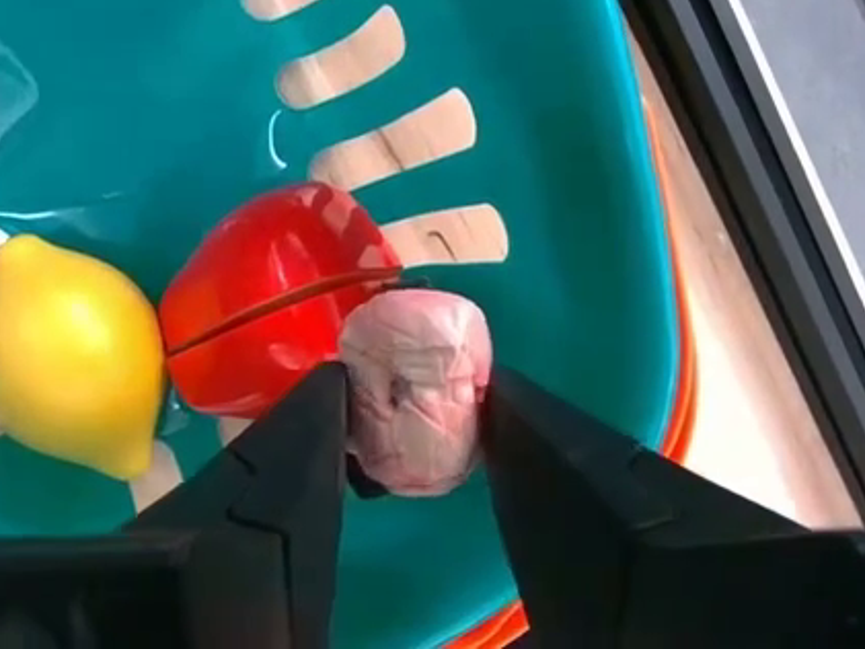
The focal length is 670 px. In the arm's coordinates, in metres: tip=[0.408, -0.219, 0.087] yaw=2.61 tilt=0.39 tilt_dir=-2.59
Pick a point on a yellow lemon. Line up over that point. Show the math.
Yellow lemon: at (64, 354)
Spot straight below the gripper: (429, 390)
Gap right in the picture ≈ -0.068 m
Gap up in the picture ≈ 0.001 m
Picture right, in the arm's axes = (cos(yaw), sin(yaw)) = (cos(2.61), sin(2.61)) = (-0.862, 0.507)
Picture up, in the arm's axes = (-sin(yaw), cos(yaw)) = (-0.507, -0.862)
Move = gap right · picture right + gap up · picture up = -0.068 · (-0.862, 0.507) + 0.001 · (-0.507, -0.862) = (0.058, -0.035) m
Target = tip + move = (0.408, -0.219) + (0.058, -0.035) = (0.466, -0.254) m
Length of the move = √(0.058² + (-0.035)²) = 0.068 m
Lined up to begin with (within 0.02 m)? 0.068 ≥ 0.02, so no
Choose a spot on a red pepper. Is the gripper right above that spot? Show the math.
Red pepper: at (270, 296)
Spot straight below the gripper: (429, 390)
Gap right in the picture ≈ -0.023 m
Gap up in the picture ≈ 0.014 m
Picture right, in the arm's axes = (cos(yaw), sin(yaw)) = (cos(2.61), sin(2.61)) = (-0.862, 0.507)
Picture up, in the arm's axes = (-sin(yaw), cos(yaw)) = (-0.507, -0.862)
Move = gap right · picture right + gap up · picture up = -0.023 · (-0.862, 0.507) + 0.014 · (-0.507, -0.862) = (0.013, -0.024) m
Target = tip + move = (0.408, -0.219) + (0.013, -0.024) = (0.421, -0.243) m
Length of the move = √(0.013² + (-0.024)²) = 0.027 m
Lined up (within 0.02 m)? 0.027 ≥ 0.02, so no
